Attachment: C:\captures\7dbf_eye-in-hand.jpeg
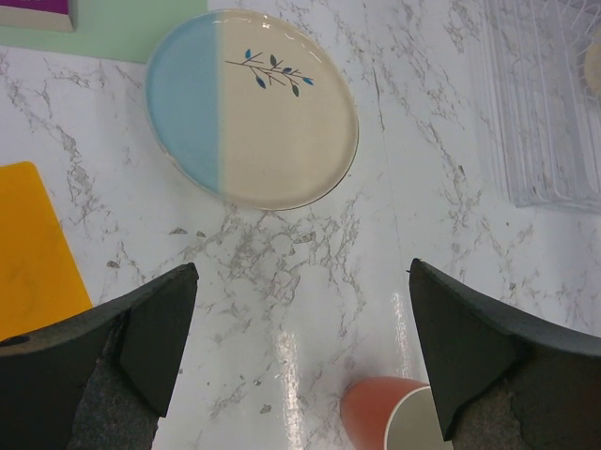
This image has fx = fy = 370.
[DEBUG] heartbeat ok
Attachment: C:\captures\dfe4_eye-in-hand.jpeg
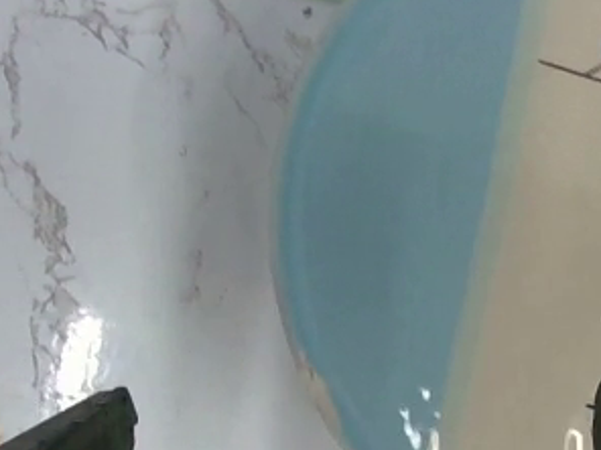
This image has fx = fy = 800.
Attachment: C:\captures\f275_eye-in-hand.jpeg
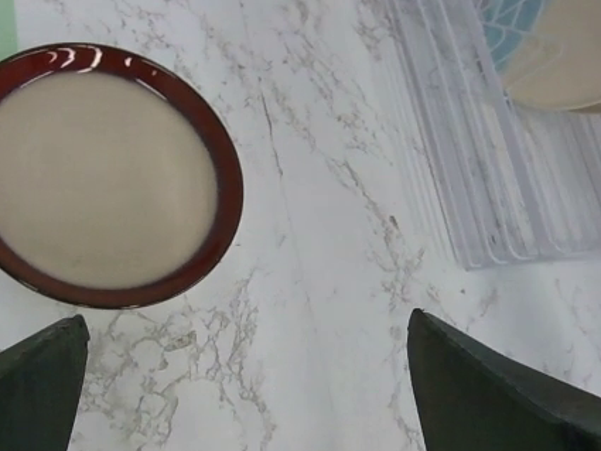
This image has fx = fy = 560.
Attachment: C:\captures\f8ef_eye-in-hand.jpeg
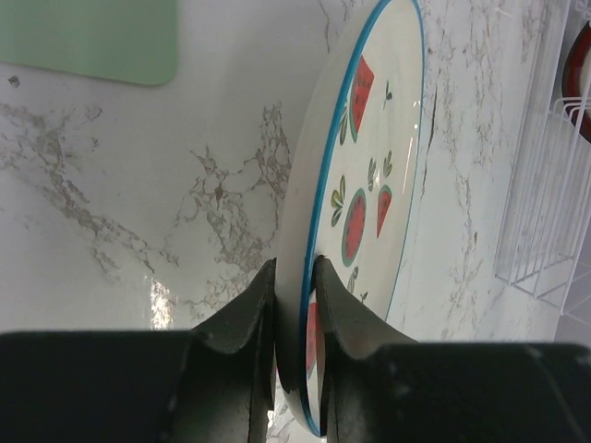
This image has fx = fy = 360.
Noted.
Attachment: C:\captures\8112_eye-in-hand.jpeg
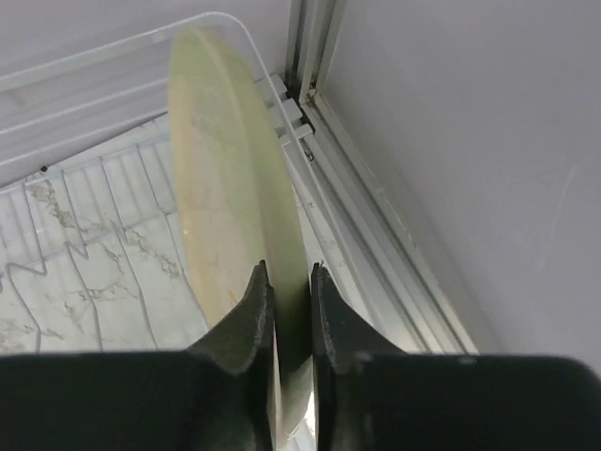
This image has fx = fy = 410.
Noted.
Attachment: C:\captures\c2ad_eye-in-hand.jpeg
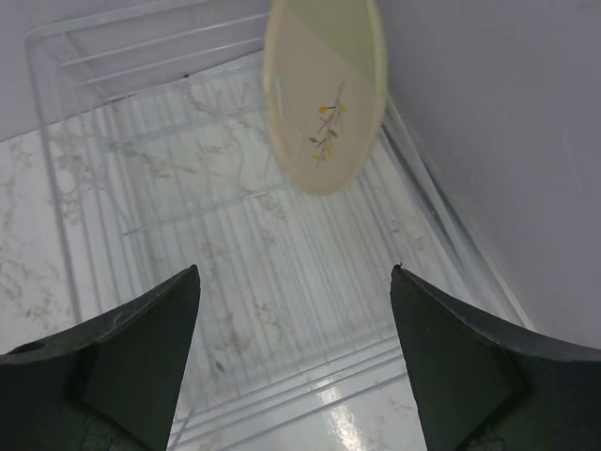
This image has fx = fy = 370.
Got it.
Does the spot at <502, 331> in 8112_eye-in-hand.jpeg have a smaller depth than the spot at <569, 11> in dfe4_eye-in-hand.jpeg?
No.

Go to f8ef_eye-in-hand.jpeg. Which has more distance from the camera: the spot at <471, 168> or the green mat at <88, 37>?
spot at <471, 168>

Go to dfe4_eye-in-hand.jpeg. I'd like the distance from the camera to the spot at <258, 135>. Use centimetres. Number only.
27.3

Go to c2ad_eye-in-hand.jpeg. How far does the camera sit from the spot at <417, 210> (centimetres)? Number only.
43.3

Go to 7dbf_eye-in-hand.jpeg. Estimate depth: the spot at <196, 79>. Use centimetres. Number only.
33.4

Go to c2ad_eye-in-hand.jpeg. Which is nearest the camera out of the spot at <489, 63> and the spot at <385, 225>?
spot at <489, 63>

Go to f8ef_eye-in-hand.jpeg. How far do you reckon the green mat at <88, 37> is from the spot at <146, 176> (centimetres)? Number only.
5.7

